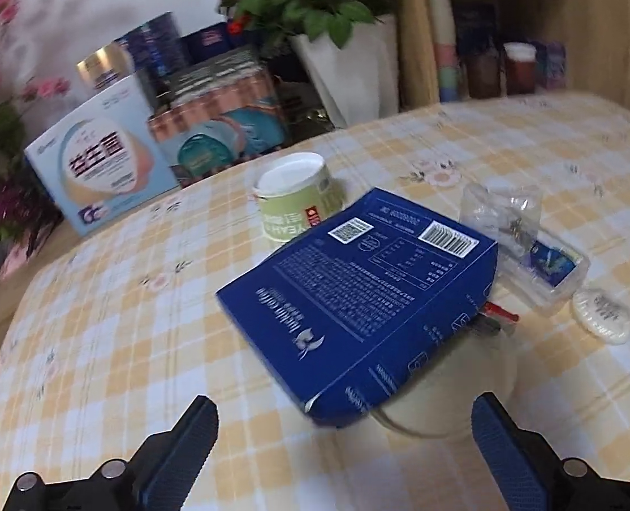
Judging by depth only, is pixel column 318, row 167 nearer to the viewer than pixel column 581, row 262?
Nope

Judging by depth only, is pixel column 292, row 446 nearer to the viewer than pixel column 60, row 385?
Yep

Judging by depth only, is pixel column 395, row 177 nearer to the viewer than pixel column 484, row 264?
Nope

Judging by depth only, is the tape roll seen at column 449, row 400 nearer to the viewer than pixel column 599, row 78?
Yep

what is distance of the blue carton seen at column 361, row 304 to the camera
191 millimetres

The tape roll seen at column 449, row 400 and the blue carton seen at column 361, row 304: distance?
75 millimetres

